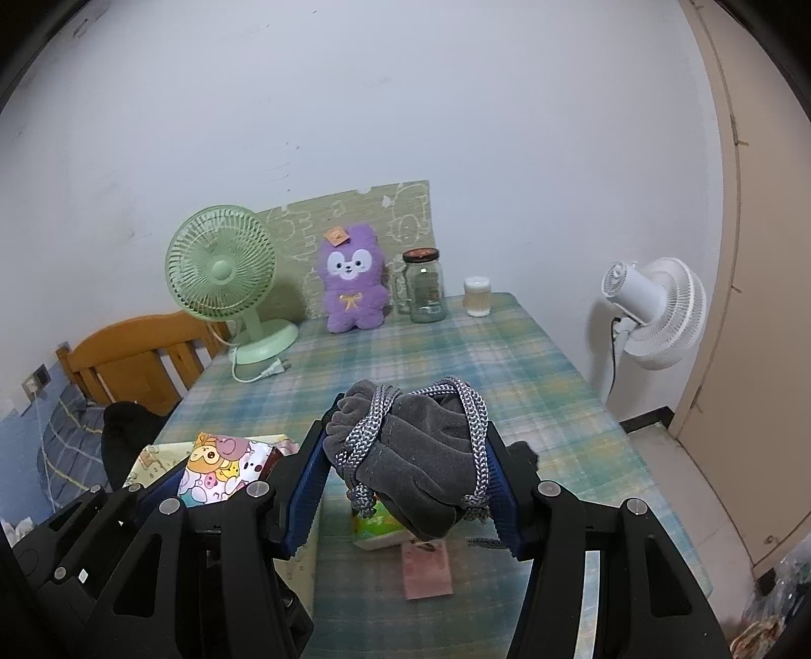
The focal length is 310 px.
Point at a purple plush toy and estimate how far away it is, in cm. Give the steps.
Location: (350, 268)
Edges: (323, 281), (381, 274)
Size in the image = √((381 - 323)² + (281 - 274)²) = 58 px
Physical size ≈ 12.0 cm
Depth = focal length × physical size / size in the image = 310 × 12.0 / 58 = 64.1 cm
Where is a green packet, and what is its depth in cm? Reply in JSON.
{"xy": [378, 532], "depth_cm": 23.7}
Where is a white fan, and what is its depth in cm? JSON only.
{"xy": [660, 298], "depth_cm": 53.0}
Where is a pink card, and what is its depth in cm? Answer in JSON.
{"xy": [426, 568], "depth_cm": 21.6}
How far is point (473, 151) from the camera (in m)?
0.562
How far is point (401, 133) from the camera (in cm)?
53.8
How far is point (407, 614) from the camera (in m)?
0.187
